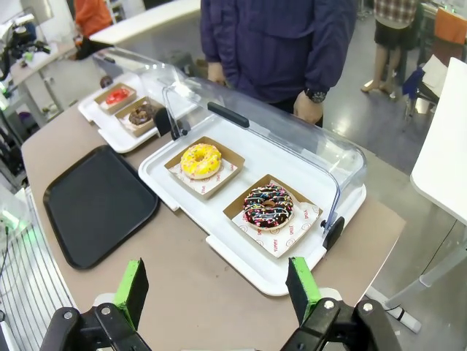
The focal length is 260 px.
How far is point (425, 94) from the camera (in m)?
1.635
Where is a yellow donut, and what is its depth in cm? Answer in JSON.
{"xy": [201, 160], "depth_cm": 58.9}
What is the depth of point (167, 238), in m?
0.510
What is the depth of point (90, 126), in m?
0.813
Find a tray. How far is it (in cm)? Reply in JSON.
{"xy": [95, 202], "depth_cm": 59.3}
